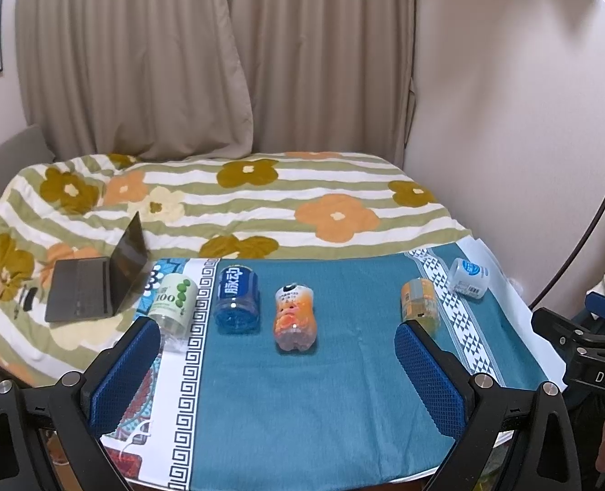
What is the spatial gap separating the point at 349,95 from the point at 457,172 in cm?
71.0

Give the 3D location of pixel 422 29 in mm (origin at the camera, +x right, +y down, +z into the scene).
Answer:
(672, -1133, 1060)

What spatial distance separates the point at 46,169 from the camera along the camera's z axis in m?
0.796

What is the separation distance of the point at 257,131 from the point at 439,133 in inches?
37.34

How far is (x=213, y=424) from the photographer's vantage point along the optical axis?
28.6cm

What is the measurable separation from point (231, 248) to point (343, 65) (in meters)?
1.136

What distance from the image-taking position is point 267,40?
110.7 cm

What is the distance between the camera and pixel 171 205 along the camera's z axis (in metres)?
1.001

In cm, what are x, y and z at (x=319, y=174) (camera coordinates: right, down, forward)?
(7.5, -30.7, 119.1)

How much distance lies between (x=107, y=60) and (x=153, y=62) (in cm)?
26.8

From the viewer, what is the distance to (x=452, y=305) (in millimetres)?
459

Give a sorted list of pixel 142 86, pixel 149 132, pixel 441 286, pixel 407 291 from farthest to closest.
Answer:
1. pixel 149 132
2. pixel 142 86
3. pixel 441 286
4. pixel 407 291

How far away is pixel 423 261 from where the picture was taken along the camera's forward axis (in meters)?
0.546

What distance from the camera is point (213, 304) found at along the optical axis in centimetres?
43.7

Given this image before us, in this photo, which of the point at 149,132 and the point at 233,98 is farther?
the point at 149,132

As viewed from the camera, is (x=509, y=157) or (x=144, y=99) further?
(x=144, y=99)

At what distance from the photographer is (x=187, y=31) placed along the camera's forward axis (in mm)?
921

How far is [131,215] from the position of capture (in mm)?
912

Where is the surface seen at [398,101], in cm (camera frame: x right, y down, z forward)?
(56.1, -80.8, 138.3)

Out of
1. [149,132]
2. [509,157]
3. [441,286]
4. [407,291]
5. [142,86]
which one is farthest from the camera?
[149,132]

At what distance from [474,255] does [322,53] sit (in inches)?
47.89

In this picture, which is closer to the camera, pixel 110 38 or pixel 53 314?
pixel 53 314

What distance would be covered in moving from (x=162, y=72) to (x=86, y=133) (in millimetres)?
555
